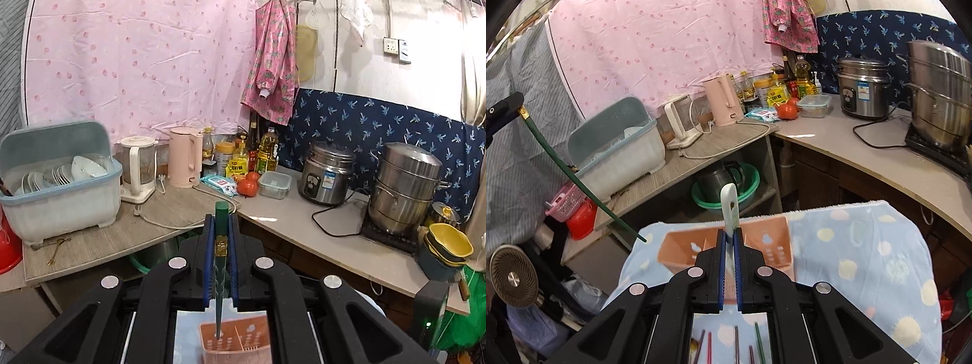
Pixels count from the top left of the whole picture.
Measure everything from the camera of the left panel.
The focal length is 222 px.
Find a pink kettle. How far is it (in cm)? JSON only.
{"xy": [186, 159], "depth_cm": 92.3}
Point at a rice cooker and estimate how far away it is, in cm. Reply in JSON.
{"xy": [327, 174], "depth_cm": 89.1}
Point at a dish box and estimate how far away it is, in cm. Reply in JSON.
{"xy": [59, 188], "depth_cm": 45.8}
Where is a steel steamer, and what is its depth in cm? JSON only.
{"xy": [404, 188], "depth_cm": 57.9}
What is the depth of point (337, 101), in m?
1.053
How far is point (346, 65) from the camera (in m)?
1.060
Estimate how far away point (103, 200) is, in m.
0.577
